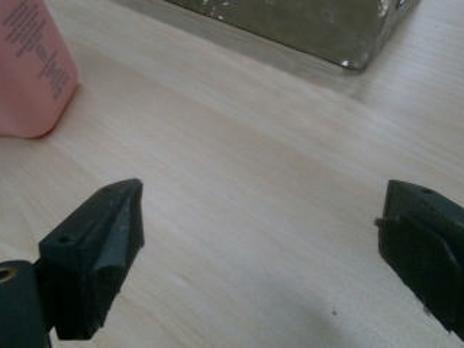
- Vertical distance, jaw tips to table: 0.05 meters.
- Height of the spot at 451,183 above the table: 0.00 meters.
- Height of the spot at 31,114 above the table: 0.02 meters.
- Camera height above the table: 0.15 meters.
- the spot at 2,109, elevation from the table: 0.03 meters.
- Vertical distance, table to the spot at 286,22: 0.02 meters.
